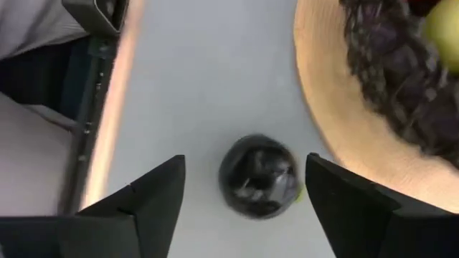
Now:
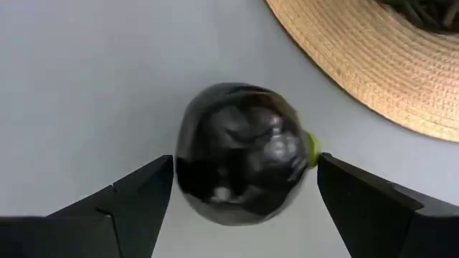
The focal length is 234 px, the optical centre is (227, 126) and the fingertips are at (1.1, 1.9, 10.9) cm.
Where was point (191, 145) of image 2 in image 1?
[234, 168]
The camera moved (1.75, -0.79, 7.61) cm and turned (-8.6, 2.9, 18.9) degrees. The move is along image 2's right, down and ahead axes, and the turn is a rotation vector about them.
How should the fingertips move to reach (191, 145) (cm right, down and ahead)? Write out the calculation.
Match in image 1: (234, 168)
Lens distortion: small
Corrected for the turn = (234, 168) rotated by (8.6, -2.9, -18.9) degrees = (230, 131)
Disparity in x = 230 - 191 = 39 px
Pixels from centre = 230 - 227 = 3 px
Depth = (focal length * move right - pixels from centre * move ahead) / disparity = (234 * 1.75 - 3 * 7.61) / 39 = (409.5 - 22.83) / 39 = 386.67 / 39 = 9.9 cm
Right of the camera = (x - centre x) * depth / focal length = (191 - 227) * 9.9 / 234 = -1.5 cm
Down from the camera = (y - centre y) * depth / focal length = (145 - 126) * 9.9 / 234 = 0.8 cm
From the fingertips = (right, down, depth) - fingertips = (-1.5, 0.8, 9.9) - (1.1, 1.9, 10.9) = (-2.6, -1.1, -1.0) cm
Is that point where the fingertips would close? maybe
